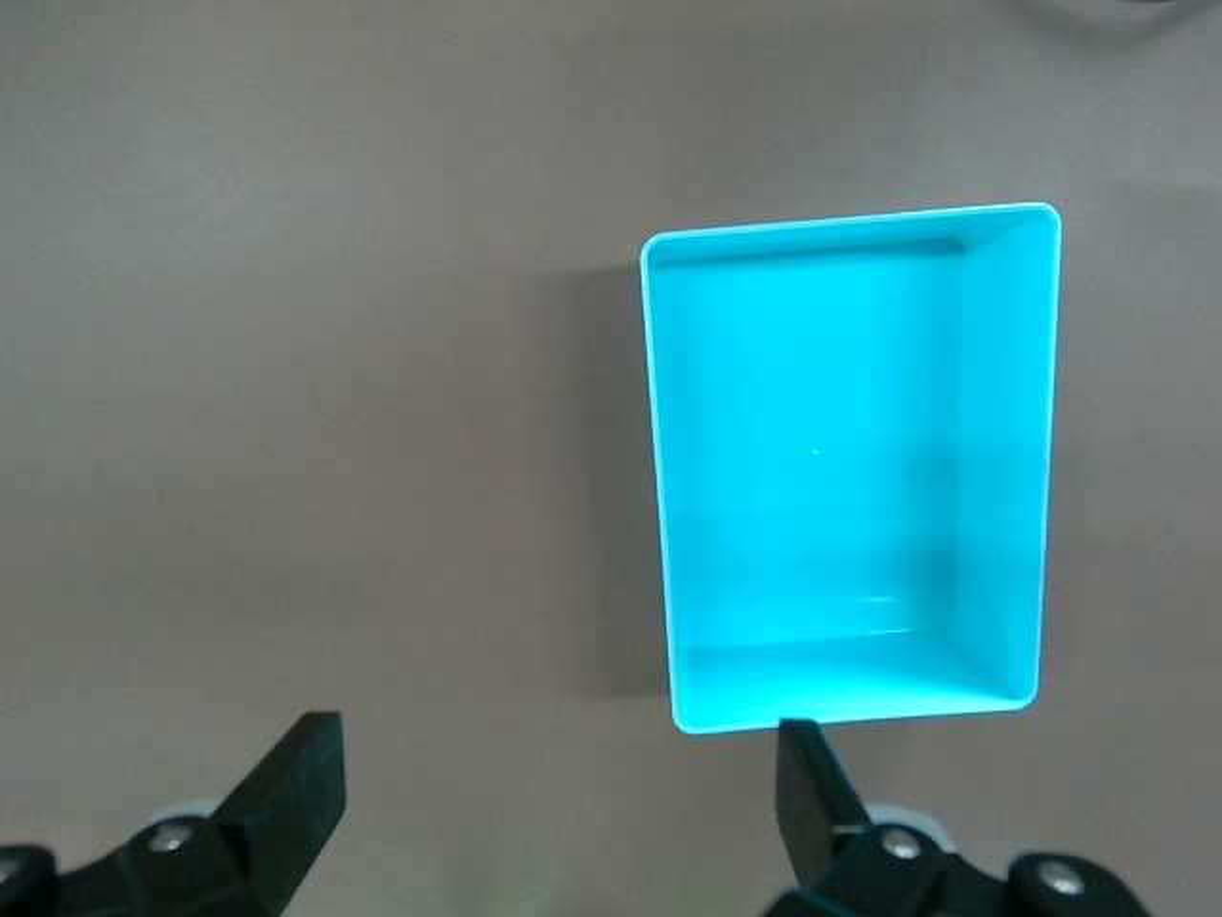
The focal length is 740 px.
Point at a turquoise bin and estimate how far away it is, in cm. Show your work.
Location: (1032, 459)
Edge pixels: (657, 483), (1051, 455)
Span in the image = √((1051 − 657)² + (483 − 455)²) = 395 px
Physical span ≈ 26.1 cm
Distance from the camera = focal length × physical span / span in the image = 740 × 26.1 / 395 = 48.9 cm
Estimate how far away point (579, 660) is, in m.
0.591
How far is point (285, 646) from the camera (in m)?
0.588
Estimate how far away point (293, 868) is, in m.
0.128
